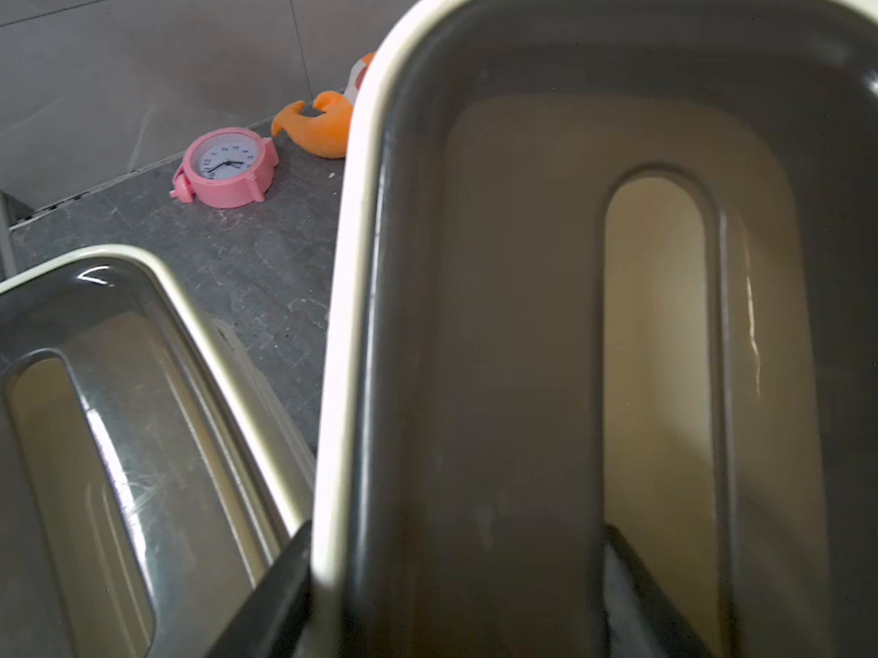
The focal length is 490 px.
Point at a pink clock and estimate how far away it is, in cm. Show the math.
Pixel: (230, 161)
Edge pixels: (182, 160), (272, 174)
Span in the image = sqrt((272 - 182)^2 + (174 - 160)^2) = 91 px
Actual span: about 11.3 cm
Distance = focal length * actual span / span in the image = 490 * 11.3 / 91 = 60.8 cm
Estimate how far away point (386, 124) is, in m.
0.088
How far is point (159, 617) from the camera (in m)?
0.149
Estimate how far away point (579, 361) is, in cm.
9.6
